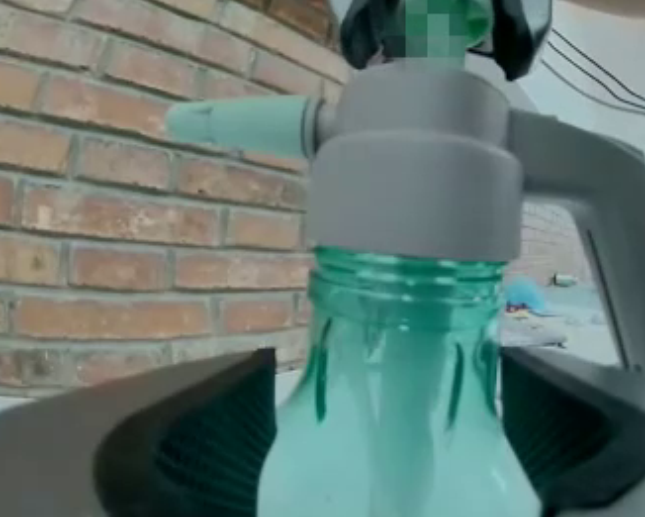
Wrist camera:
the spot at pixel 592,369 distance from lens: 2.1 inches
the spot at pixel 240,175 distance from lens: 15.8 inches
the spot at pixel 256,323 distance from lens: 17.4 inches
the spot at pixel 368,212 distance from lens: 2.6 inches
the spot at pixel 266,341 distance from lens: 17.9 inches
